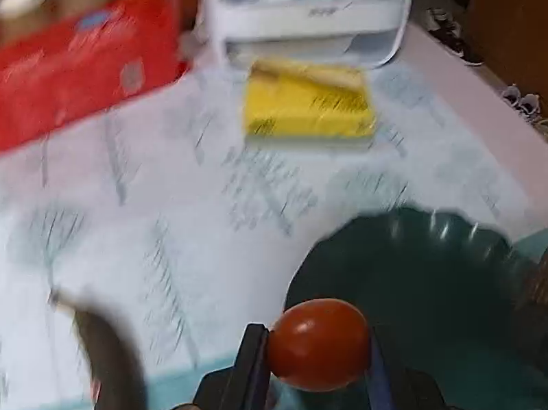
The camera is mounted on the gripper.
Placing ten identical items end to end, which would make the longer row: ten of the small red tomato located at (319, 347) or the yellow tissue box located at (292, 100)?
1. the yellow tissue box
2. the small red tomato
1
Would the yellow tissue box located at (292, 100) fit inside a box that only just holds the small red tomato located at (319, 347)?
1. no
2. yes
1
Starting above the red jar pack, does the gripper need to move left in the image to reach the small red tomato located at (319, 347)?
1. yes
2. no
2
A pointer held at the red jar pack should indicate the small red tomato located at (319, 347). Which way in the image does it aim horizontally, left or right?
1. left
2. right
2
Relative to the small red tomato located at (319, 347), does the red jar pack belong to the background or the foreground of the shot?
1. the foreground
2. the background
2
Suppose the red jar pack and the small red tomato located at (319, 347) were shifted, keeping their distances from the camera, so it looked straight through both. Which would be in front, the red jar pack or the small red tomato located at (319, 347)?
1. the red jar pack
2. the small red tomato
2
